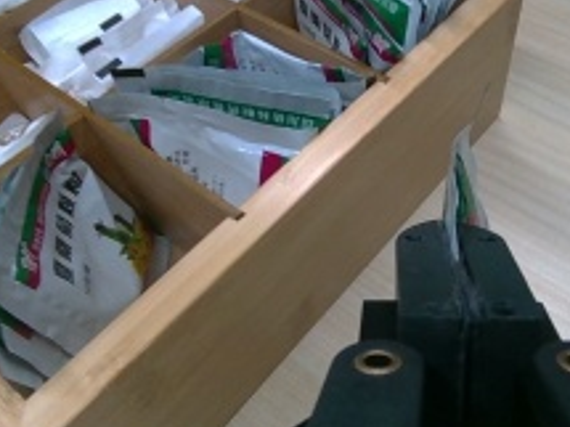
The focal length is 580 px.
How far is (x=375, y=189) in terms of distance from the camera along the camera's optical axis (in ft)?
0.67

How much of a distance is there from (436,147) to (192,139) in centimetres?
9.5

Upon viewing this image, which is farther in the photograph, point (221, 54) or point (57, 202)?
point (221, 54)

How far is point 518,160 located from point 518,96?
0.144ft

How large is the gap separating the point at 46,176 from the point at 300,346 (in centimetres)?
10.3

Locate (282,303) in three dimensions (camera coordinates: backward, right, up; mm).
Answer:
(-193, 0, -30)

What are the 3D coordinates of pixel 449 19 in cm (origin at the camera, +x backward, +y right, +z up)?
(-20.6, 6.0, 7.1)

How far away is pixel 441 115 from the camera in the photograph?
0.22m

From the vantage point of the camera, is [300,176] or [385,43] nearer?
[300,176]

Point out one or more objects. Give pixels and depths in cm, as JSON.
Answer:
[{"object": "packets", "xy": [234, 112], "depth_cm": 20.0}]

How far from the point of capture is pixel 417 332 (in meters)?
0.08

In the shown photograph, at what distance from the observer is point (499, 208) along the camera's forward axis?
242mm

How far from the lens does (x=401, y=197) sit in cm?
22.7

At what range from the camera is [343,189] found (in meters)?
0.19

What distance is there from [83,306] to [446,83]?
5.58 inches

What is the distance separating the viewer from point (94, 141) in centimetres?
20.9

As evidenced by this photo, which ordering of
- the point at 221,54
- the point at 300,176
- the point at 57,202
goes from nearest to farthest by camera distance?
the point at 300,176
the point at 57,202
the point at 221,54

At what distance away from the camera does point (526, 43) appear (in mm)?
304
